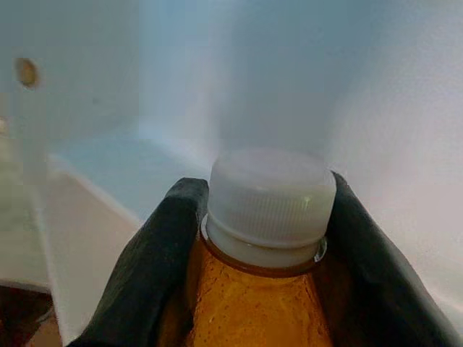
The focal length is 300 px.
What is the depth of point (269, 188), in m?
0.061
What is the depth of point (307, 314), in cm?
6.5
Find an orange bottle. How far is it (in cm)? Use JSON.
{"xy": [262, 241], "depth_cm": 6.2}
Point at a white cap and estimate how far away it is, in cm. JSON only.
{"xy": [272, 195], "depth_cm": 6.1}
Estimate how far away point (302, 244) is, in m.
0.063
